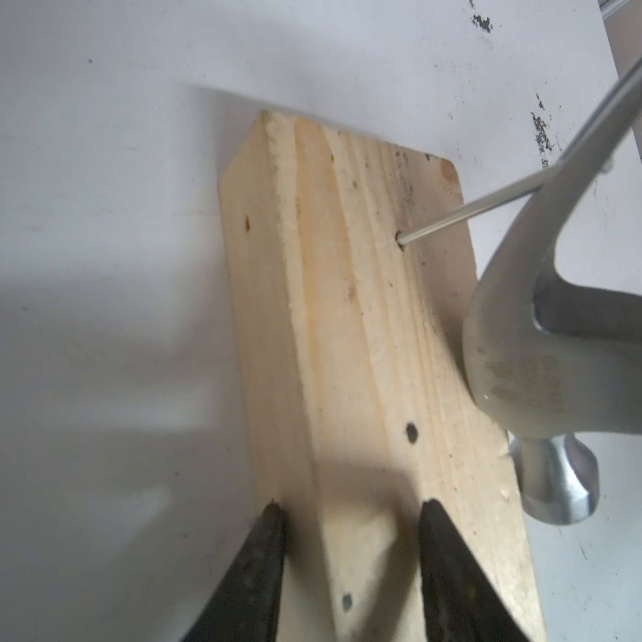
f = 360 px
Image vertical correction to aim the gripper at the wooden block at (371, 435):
up
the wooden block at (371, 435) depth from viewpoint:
4 inches
